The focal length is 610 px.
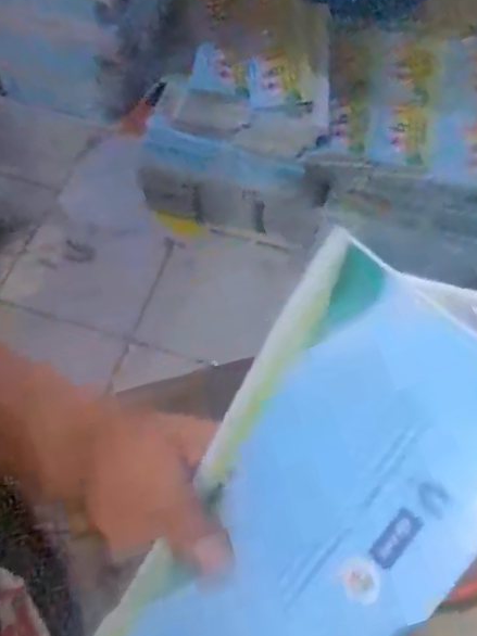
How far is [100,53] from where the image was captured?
1.335m

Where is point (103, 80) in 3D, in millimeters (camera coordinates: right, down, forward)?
(-332, -592, 1411)

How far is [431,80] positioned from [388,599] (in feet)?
3.524

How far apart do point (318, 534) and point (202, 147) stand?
3.345 feet

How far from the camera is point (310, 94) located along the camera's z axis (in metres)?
0.986

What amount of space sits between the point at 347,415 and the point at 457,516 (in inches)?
1.98

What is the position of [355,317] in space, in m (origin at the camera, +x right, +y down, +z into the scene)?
(0.047, -0.003, 0.248)

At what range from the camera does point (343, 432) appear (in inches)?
9.77

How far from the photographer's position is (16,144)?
56.41 inches

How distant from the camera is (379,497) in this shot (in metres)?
0.238

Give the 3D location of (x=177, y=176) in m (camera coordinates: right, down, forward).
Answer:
(-0.130, -0.314, 1.265)

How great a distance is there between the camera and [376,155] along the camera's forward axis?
1077mm

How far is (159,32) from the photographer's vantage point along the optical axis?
1293 millimetres

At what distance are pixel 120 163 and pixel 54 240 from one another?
24.5 cm

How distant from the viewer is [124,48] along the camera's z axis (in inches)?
51.19

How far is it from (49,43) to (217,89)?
588 mm

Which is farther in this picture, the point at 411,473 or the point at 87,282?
the point at 87,282

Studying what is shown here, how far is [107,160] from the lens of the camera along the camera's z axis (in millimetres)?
1282

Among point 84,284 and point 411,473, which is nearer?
point 411,473

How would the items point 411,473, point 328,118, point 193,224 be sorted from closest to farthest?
point 411,473 < point 328,118 < point 193,224

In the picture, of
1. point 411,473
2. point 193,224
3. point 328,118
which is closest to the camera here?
point 411,473

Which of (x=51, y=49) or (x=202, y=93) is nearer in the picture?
(x=202, y=93)

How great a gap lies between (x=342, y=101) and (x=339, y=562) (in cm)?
104.8
